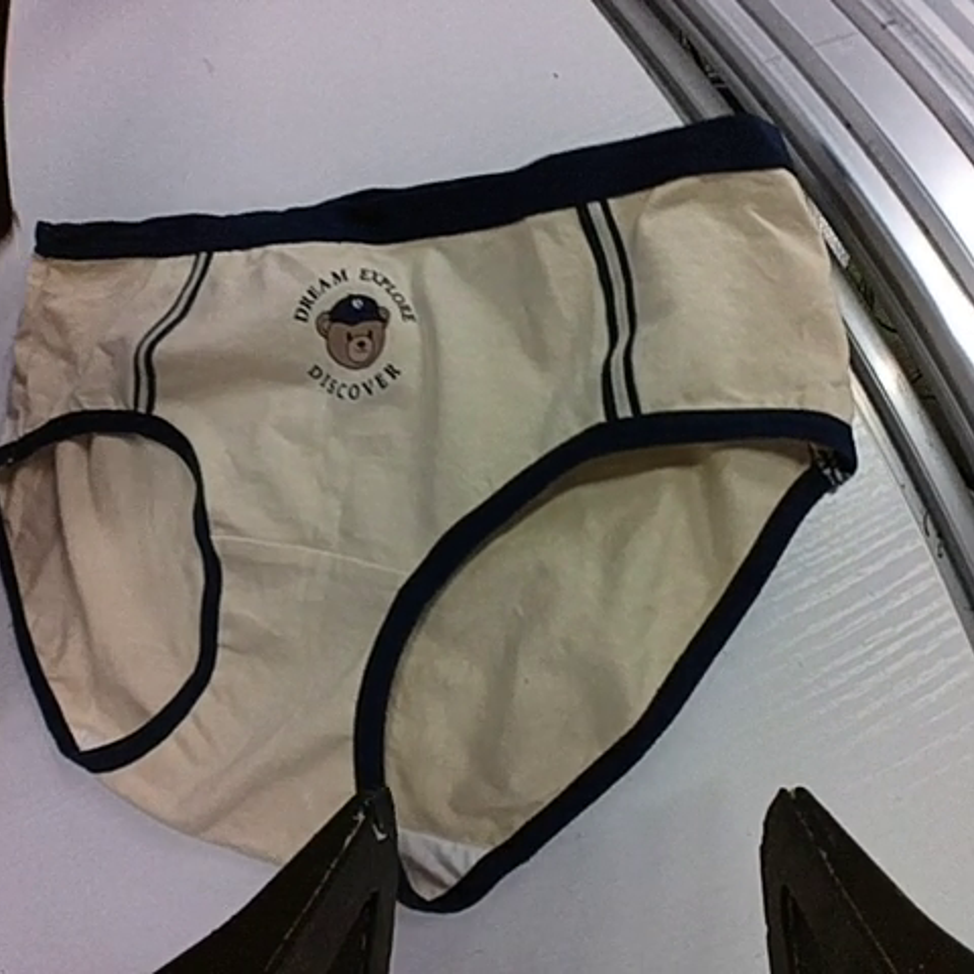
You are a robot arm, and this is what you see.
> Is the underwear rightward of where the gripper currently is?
No.
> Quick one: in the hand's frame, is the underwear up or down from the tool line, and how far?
That's 0.4 cm up, gripper frame.
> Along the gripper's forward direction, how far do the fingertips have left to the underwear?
10.6 cm in the pointing direction.
